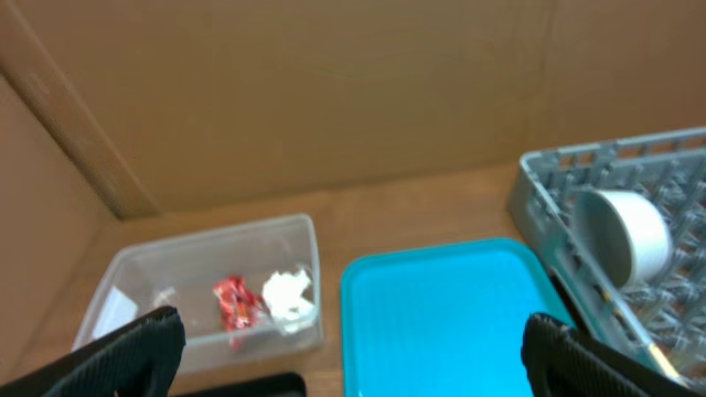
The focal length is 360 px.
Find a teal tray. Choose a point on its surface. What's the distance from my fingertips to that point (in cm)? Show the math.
Where the fingertips would meet: pixel (350, 326), depth ≈ 9.5 cm
Teal tray: pixel (439, 302), depth ≈ 52.6 cm
Forward = object depth - fingertip depth = 52.6 - 9.5 = 43.1 cm
Right of the fingertips ≈ 12.7 cm
Down from the fingertips ≈ 11.8 cm
Distance = sqrt(forward^2 + right^2 + down^2) = sqrt(43.1^2 + 12.7^2 + 11.8^2) = 46.5 cm
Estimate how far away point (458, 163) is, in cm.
74.0
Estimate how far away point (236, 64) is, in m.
0.590
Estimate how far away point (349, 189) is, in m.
0.753
